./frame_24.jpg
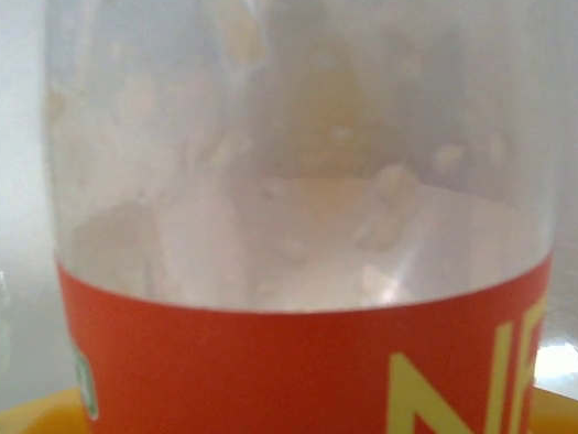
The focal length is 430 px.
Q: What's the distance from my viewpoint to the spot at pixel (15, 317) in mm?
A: 125 millimetres
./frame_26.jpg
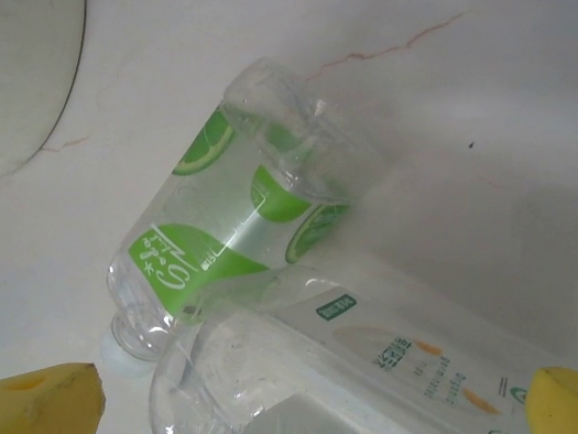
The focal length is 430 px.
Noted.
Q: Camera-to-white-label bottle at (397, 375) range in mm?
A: 114 millimetres
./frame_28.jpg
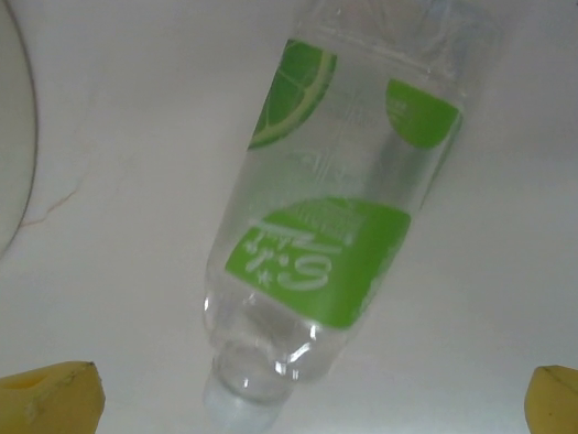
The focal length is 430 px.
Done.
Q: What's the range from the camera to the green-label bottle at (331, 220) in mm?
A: 120 millimetres
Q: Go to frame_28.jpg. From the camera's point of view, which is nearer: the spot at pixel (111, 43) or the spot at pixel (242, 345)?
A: The spot at pixel (242, 345)
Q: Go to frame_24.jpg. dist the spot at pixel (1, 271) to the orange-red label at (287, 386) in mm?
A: 112 millimetres
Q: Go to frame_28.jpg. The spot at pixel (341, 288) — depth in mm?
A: 124 millimetres
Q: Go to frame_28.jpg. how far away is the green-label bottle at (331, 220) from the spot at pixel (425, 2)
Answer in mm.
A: 62 millimetres
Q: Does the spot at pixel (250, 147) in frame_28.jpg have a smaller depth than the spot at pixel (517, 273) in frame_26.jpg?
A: Yes
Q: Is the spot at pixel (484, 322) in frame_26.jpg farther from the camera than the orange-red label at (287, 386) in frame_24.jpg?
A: Yes
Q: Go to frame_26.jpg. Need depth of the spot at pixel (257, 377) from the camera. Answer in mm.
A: 115 millimetres
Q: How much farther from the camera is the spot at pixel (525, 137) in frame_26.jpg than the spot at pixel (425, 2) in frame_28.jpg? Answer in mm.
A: 44 millimetres
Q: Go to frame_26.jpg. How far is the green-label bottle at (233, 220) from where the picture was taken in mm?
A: 154 millimetres
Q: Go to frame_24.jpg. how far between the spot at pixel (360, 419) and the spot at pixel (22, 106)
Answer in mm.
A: 105 millimetres
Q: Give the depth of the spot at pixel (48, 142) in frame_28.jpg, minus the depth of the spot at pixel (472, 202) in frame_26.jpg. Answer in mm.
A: 73 millimetres
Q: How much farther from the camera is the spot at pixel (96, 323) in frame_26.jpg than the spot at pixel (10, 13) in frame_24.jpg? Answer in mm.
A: 183 millimetres
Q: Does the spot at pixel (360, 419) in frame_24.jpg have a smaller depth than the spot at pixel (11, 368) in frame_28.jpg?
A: Yes
